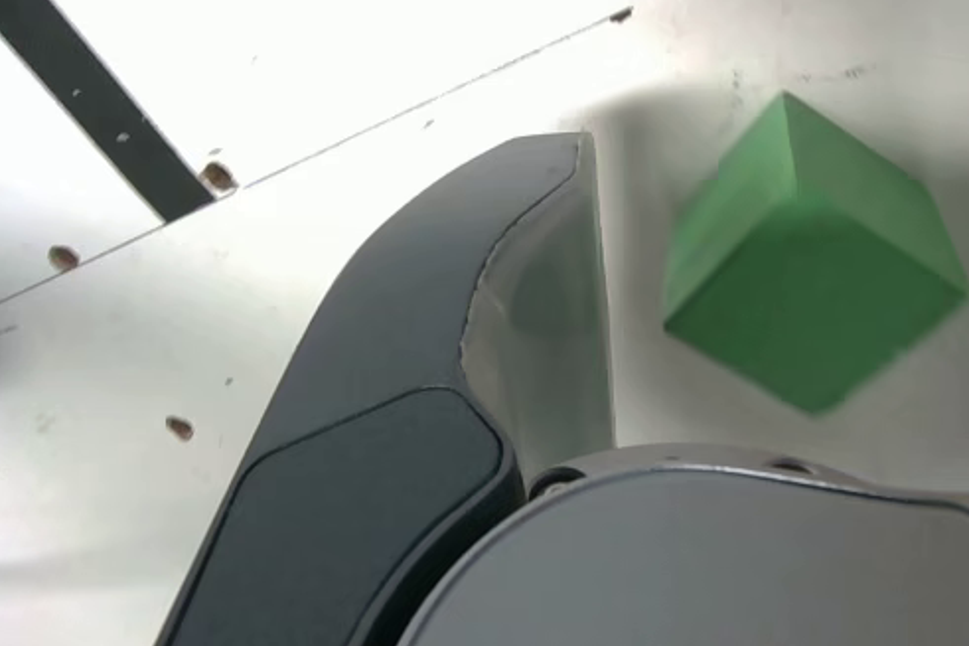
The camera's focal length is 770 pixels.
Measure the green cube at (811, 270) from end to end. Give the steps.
True size ≈ 5.5 cm
Opposite edges: (696, 190), (917, 343)
Size in the image = √((917 - 696)² + (343 - 190)²) = 269 px
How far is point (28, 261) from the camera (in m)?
0.222
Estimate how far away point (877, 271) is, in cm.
13.4
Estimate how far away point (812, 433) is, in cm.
20.8
